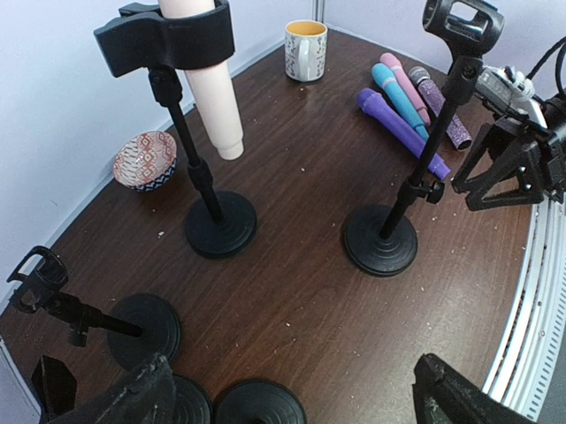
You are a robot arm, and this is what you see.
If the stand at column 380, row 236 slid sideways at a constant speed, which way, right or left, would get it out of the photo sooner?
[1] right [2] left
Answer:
1
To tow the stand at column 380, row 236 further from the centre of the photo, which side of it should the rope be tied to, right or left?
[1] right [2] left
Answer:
1
